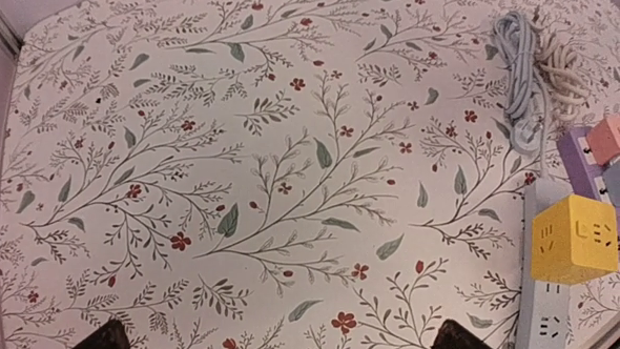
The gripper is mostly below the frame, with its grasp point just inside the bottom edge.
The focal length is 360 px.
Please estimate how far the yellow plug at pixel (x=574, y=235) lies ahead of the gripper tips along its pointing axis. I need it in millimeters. Around 103 mm.
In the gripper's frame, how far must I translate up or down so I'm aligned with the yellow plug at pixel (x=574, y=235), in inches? Down 2.0 in.
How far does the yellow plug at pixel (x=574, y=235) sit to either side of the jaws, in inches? Right 8.8 in.
